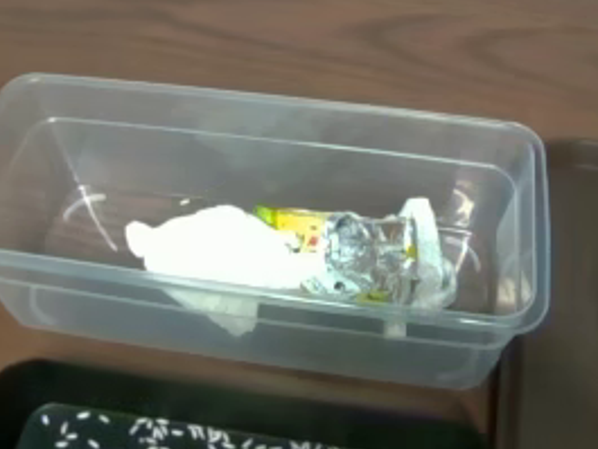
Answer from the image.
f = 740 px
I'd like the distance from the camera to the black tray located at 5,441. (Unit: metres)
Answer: 0.399 m.
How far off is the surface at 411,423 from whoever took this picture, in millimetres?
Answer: 393 mm.
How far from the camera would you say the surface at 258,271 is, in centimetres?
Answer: 43.0 cm.
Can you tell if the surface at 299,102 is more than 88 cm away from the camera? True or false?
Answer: False.
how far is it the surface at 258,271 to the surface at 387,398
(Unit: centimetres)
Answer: 10.3 cm.
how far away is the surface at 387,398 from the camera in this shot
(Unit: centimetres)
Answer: 41.8 cm.
